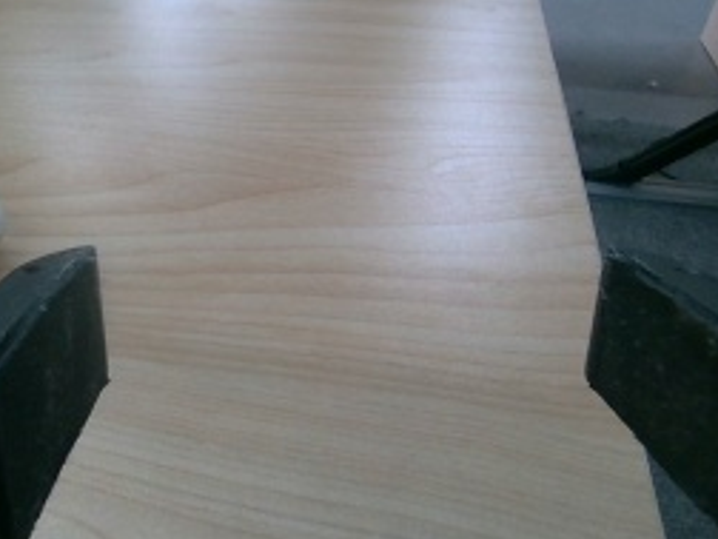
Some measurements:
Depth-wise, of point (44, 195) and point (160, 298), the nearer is point (160, 298).
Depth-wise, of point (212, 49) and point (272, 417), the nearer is point (272, 417).
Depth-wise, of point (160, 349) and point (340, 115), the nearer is point (160, 349).
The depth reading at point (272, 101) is 26cm.
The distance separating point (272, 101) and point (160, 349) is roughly 14cm.
